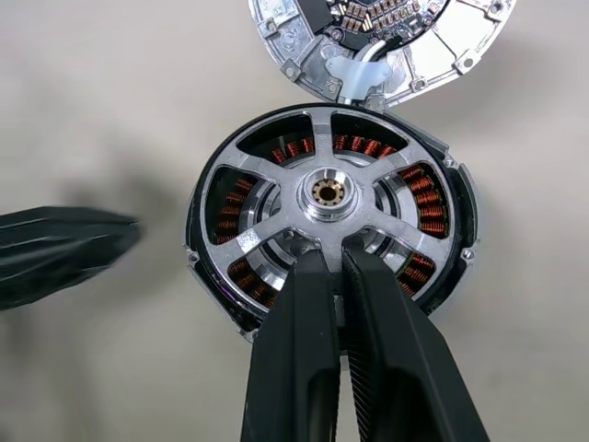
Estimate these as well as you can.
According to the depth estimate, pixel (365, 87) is 5.2 inches from the camera.
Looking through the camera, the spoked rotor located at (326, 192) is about 3.9 inches away.
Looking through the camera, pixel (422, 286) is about 3.8 inches away.
